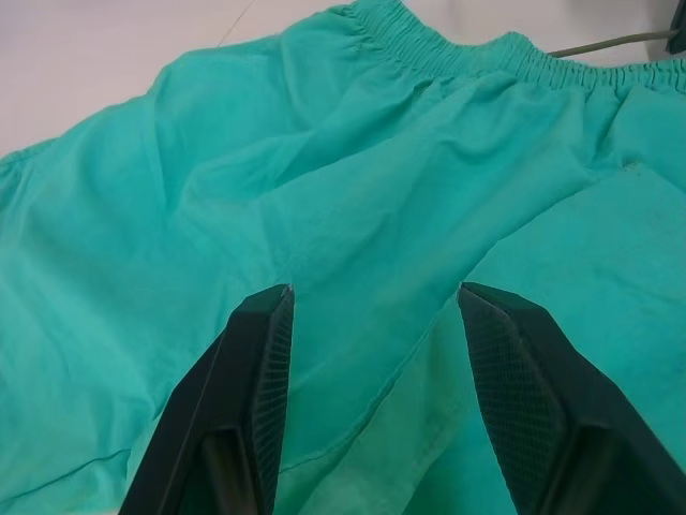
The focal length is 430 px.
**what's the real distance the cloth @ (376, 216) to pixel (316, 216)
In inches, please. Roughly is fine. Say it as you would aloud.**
one inch

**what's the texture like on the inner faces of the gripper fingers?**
fine ridges

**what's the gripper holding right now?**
nothing, its jaws are open

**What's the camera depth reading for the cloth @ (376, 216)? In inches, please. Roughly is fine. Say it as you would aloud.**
seven inches

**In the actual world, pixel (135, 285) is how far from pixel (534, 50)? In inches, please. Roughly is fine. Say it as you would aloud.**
nine inches

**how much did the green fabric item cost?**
i can't tell its price from a photo.

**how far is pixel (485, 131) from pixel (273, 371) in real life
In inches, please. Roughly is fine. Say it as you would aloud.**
six inches

